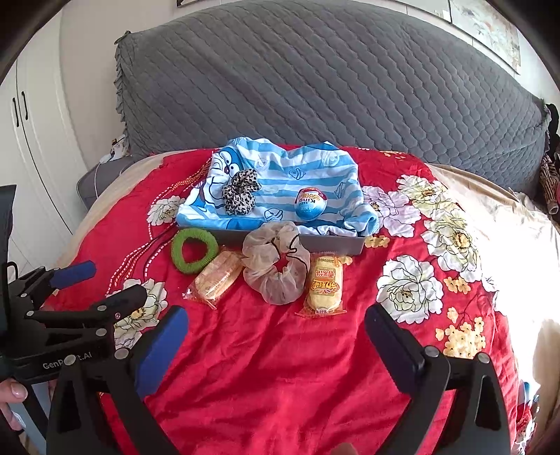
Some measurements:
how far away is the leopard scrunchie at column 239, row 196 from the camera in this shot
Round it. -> 0.38 meters
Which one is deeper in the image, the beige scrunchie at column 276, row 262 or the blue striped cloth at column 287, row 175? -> the blue striped cloth
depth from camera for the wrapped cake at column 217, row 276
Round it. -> 0.28 meters
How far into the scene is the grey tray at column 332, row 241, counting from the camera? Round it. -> 0.29 meters
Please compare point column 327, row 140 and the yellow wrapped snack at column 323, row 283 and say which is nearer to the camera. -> the yellow wrapped snack at column 323, row 283
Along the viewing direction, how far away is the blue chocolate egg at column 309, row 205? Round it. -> 0.33 meters
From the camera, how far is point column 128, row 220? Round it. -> 0.39 meters
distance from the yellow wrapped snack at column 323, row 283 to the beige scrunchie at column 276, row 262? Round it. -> 0.07 meters
